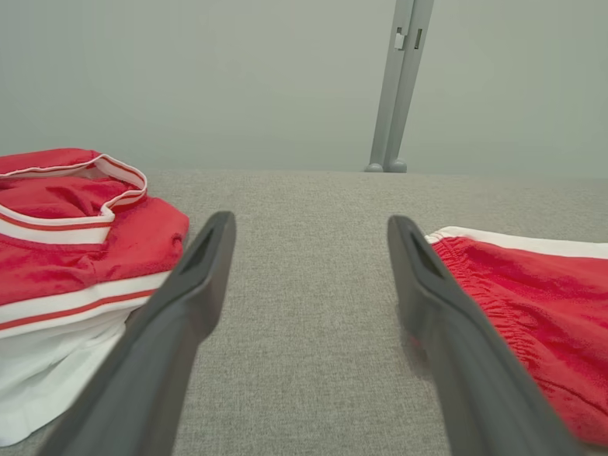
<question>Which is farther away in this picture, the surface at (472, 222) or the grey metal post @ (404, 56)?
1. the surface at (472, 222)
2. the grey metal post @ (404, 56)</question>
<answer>2</answer>
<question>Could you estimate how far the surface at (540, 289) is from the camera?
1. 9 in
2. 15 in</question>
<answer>1</answer>
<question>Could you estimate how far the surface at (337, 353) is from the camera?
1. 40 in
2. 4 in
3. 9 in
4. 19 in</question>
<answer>3</answer>
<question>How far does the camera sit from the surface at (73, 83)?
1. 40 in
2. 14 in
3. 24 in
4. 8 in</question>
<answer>3</answer>
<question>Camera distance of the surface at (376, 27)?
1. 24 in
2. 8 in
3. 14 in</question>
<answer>1</answer>
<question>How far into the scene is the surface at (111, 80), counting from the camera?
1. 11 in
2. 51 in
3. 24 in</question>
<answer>3</answer>
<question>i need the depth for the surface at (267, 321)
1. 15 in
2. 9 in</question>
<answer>2</answer>
